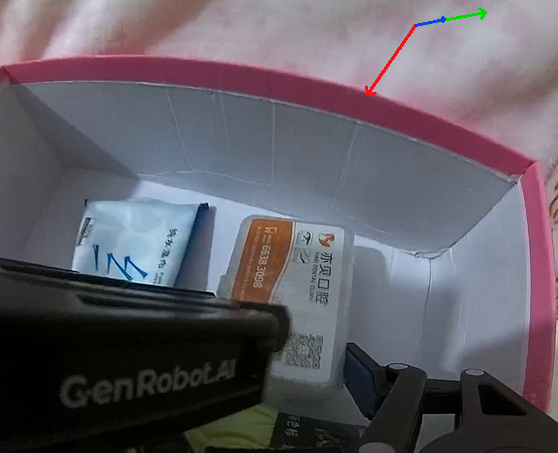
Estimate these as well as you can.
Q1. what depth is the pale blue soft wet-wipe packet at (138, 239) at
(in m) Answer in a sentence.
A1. It's about 0.193 metres away.

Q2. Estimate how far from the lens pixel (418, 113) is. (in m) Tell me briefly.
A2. Looks like 0.134 metres.

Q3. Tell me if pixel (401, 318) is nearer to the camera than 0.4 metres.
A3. Yes.

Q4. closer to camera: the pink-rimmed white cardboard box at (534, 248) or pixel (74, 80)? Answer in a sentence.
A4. The pink-rimmed white cardboard box at (534, 248) is closer.

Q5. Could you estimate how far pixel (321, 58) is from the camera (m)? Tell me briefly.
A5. Looks like 0.160 metres.

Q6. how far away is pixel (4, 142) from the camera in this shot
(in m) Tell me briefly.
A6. Roughly 0.171 metres.

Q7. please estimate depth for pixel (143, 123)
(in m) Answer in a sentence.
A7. Pixel (143, 123) sits about 0.183 metres away.

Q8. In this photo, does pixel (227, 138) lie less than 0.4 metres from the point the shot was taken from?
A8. Yes.

